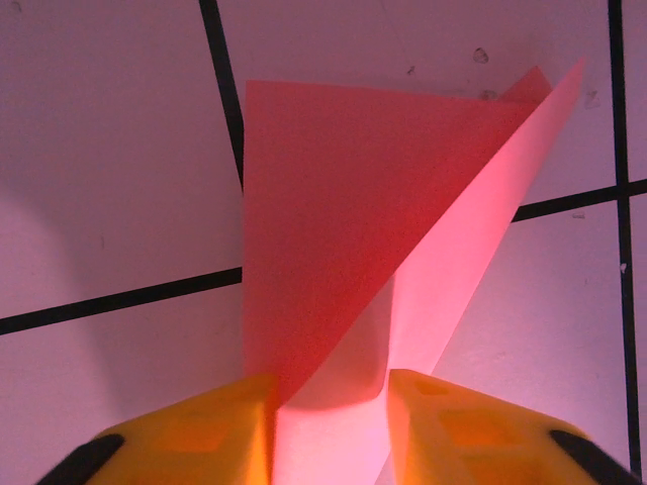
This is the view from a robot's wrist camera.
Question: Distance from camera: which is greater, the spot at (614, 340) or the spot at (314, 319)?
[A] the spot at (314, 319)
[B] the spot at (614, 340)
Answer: [B] the spot at (614, 340)

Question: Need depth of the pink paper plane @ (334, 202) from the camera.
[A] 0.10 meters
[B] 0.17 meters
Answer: [A] 0.10 meters

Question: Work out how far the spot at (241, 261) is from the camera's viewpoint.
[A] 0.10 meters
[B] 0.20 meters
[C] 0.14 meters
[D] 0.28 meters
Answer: [A] 0.10 meters

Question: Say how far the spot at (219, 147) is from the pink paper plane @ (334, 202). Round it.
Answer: 0.03 meters.

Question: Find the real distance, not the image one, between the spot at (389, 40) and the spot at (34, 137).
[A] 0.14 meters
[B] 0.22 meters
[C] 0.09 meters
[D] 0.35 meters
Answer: [C] 0.09 meters

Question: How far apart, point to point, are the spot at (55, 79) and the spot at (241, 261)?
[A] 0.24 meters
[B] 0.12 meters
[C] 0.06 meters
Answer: [C] 0.06 meters

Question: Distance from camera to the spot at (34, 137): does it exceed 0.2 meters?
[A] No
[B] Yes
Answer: [A] No

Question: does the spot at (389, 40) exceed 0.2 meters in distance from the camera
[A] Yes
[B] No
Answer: [B] No

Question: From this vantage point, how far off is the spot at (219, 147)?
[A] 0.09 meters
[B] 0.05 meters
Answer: [A] 0.09 meters

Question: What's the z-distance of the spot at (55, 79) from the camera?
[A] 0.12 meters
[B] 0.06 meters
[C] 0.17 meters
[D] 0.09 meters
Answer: [D] 0.09 meters

